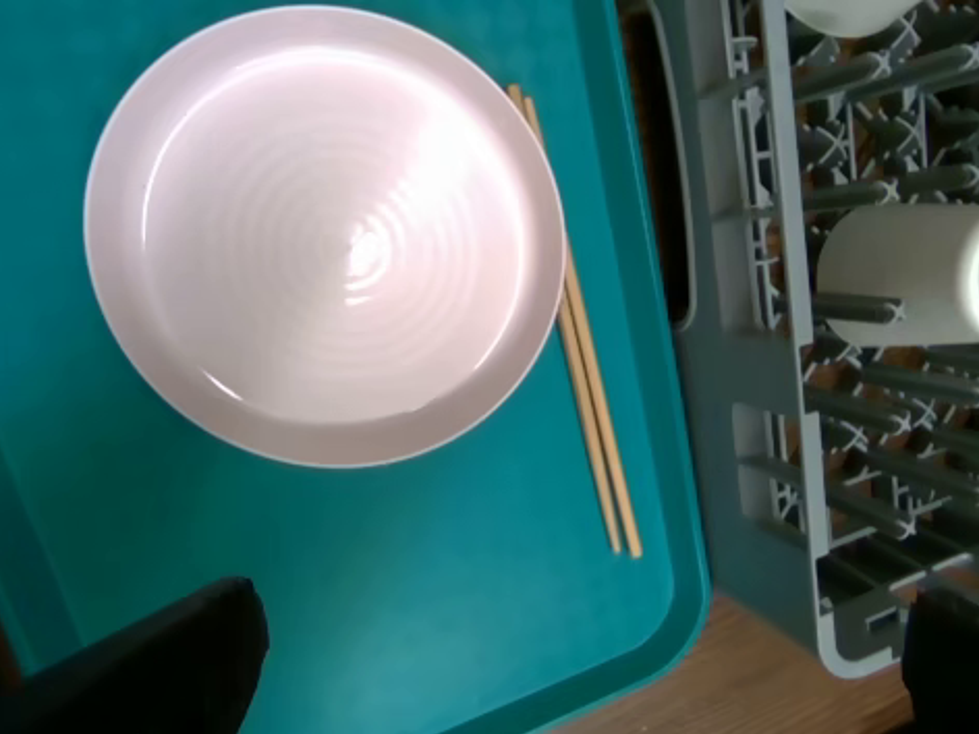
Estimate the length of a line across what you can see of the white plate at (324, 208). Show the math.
Real size ~ 18.6 cm
Opposite edges: (86, 236), (563, 236)
Apparent size = 563 - 86 = 477 px
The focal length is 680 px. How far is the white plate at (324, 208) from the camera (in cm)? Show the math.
Depth = focal length * real size / apparent size = 680 * 18.6 / 477 = 26.5 cm
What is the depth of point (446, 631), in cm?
33.8
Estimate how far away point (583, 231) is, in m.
0.33
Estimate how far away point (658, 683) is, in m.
0.39
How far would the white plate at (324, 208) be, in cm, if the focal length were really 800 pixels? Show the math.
Depth = focal length * real size / apparent size = 800 * 18.6 / 477 = 31.2 cm
